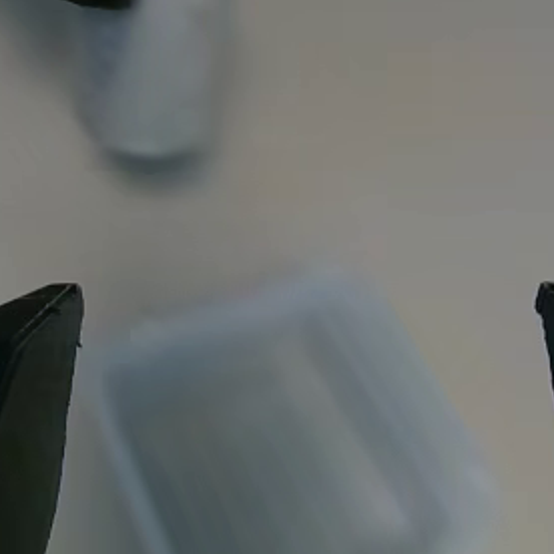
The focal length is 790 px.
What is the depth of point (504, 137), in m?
0.417
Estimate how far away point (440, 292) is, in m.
0.342
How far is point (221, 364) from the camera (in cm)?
30.7
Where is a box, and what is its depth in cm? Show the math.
Location: (290, 438)
Edges: (129, 512), (442, 393)
Span in pixels = √((442 - 129)² + (512 - 393)²) = 335 px
Real span ≈ 12.6 cm
Depth = focal length · real span / span in pixels = 790 · 12.6 / 335 = 29.7 cm
